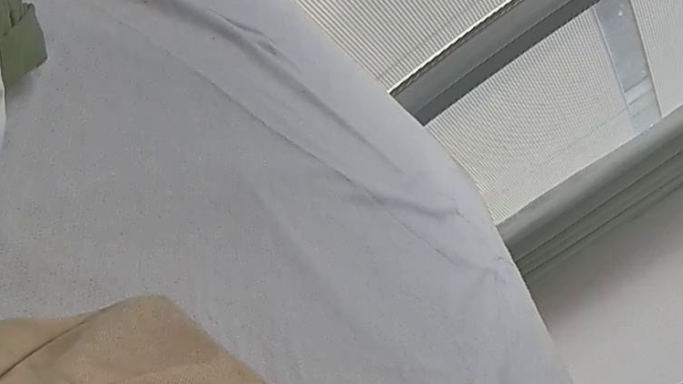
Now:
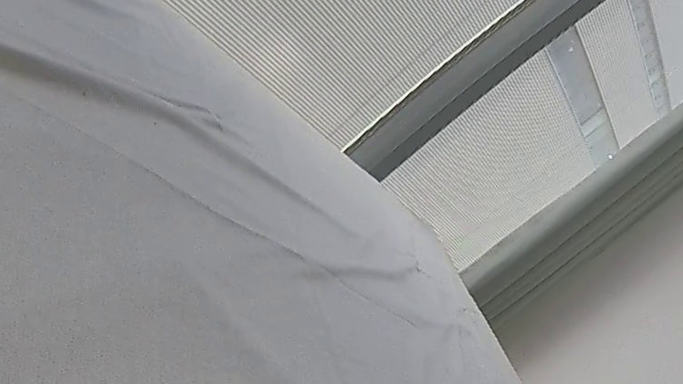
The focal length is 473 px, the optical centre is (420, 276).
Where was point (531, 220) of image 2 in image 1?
[571, 177]
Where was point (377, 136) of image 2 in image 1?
[417, 84]
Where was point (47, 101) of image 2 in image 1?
[110, 4]
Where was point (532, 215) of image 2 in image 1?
[573, 173]
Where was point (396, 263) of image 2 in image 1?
[438, 203]
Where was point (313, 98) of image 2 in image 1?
[361, 36]
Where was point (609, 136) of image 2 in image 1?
[652, 104]
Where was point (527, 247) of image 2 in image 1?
[565, 204]
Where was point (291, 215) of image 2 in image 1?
[340, 142]
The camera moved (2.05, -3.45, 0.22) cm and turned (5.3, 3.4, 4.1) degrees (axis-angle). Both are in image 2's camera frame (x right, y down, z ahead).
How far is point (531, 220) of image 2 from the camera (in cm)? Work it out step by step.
Match in image 1: (571, 177)
Lens distortion: small
Without the rotation = (571, 177) rotated by (-5.3, -3.4, -4.1) degrees = (533, 214)
Disparity in y = 214 - 220 = -6 px, too small to triangulate
Estimated depth ~ 189.2 cm
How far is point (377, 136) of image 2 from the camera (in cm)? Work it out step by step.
Match in image 1: (417, 84)
Lens distortion: too large to triangulate
Estimated depth ~ 145.4 cm
